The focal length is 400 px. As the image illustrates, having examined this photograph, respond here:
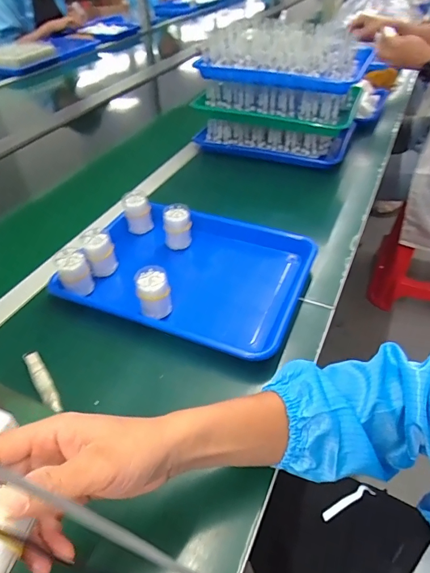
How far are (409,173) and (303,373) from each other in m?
1.00

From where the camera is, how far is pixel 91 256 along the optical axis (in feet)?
1.84

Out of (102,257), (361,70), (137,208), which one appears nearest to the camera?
(102,257)

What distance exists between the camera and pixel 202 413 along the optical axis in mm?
315

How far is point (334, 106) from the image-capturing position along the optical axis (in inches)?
34.40

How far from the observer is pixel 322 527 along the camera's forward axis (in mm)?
482

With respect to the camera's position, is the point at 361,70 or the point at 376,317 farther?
the point at 376,317

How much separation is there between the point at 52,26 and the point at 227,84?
150.6 centimetres

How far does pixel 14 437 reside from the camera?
264 millimetres

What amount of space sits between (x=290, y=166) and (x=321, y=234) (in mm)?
160

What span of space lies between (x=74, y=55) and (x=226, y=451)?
2172 millimetres

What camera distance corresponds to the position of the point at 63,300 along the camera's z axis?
531mm

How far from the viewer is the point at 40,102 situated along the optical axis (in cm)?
225.9

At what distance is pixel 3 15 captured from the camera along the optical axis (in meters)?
1.86

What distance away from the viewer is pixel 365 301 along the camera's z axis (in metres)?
1.58

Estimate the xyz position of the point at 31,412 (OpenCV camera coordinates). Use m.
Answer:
(-0.184, 0.126, 0.398)

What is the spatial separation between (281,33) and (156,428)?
842mm

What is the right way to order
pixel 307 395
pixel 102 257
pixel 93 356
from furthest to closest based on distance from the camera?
pixel 102 257
pixel 93 356
pixel 307 395

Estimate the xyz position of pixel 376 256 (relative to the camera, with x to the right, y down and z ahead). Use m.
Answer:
(0.654, -0.121, 1.610)

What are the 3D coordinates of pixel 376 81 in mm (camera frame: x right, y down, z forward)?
(502, -635, 1235)

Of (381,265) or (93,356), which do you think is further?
(381,265)

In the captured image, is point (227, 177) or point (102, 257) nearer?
point (102, 257)

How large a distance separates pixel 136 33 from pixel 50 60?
832 millimetres
